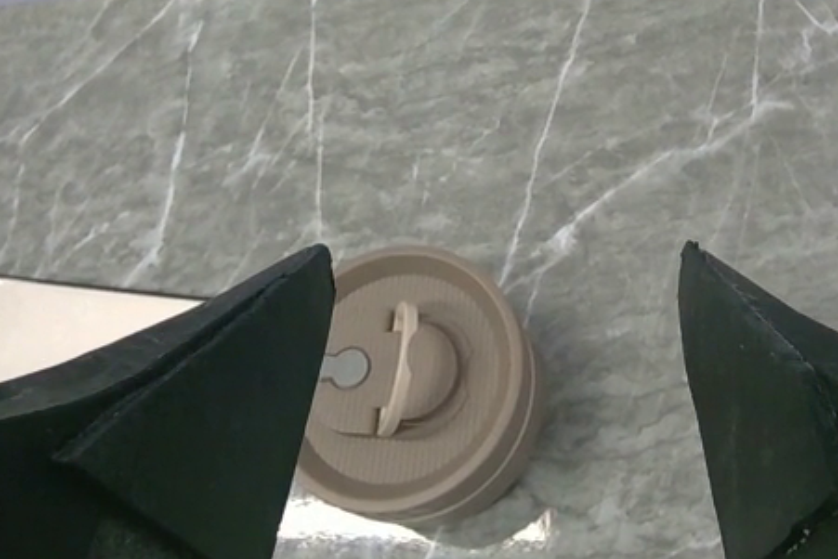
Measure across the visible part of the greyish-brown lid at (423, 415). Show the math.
True span ≈ 11.0 cm
Endpoints: (402, 522), (457, 256)
Span in the image = √((457 - 402)² + (522 - 256)²) = 272 px
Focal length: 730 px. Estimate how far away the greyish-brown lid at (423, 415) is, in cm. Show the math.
Depth = focal length · true span / span in the image = 730 · 11.0 / 272 = 29.5 cm
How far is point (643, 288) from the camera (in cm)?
37.7
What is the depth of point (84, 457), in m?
0.067
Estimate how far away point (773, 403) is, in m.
0.091
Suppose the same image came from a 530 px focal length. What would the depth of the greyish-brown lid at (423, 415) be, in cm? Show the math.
Depth = focal length · true span / span in the image = 530 · 11.0 / 272 = 21.4 cm
